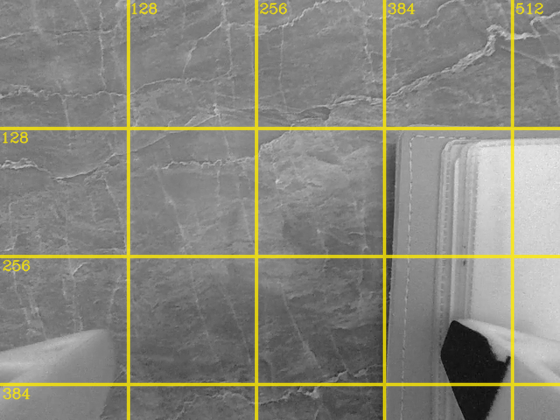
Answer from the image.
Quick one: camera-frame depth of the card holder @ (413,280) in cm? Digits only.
10.3
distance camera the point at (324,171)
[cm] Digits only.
10.8
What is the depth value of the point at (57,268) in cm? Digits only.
11.9
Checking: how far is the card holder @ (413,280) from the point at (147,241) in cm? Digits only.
8.6
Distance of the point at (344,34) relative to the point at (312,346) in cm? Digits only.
9.9
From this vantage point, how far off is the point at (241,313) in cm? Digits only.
11.0
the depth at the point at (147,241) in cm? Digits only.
11.5
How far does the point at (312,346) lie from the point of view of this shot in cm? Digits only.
10.6
